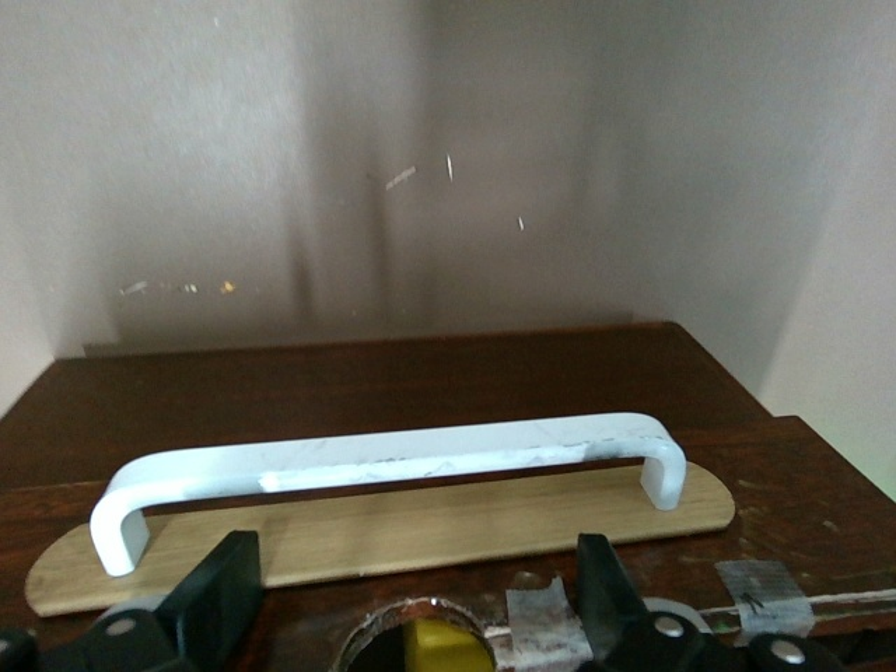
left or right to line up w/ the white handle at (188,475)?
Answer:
left
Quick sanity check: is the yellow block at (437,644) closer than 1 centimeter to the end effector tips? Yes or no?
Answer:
no
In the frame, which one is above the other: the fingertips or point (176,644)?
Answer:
the fingertips
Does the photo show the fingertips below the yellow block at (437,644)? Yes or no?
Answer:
no
